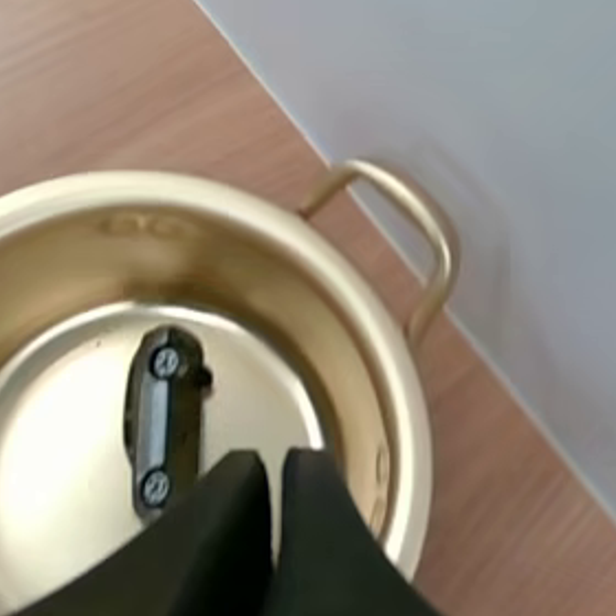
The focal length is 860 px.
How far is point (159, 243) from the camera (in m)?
0.269
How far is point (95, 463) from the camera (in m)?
0.290
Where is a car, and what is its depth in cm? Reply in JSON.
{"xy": [161, 423], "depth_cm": 27.6}
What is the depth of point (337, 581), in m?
0.078
